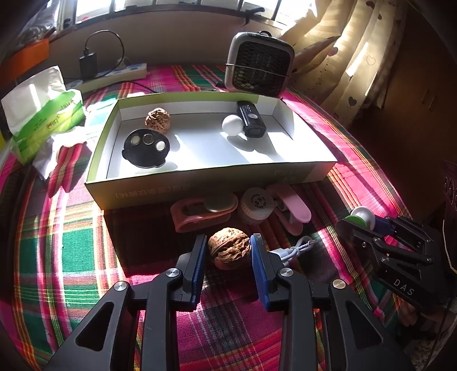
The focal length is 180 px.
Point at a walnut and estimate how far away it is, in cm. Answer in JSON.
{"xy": [229, 246], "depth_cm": 10.8}
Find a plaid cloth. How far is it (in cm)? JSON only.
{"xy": [132, 249], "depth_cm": 11.2}
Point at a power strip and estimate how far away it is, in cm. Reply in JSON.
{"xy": [135, 71], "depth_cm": 28.7}
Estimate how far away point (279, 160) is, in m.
0.200
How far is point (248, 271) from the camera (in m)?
0.121
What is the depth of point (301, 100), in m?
0.382
